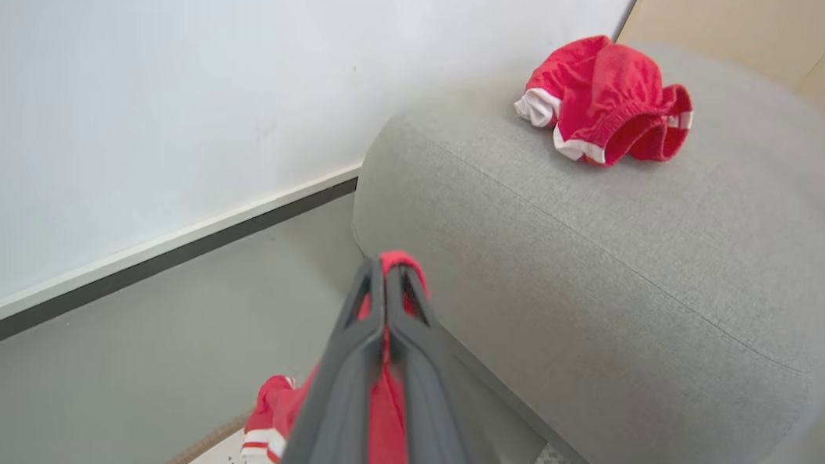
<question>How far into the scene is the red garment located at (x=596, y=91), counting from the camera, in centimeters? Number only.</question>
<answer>38.4</answer>
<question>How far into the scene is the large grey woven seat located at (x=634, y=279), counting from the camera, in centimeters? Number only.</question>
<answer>35.0</answer>
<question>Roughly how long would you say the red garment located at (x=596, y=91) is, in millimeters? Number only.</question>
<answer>180</answer>
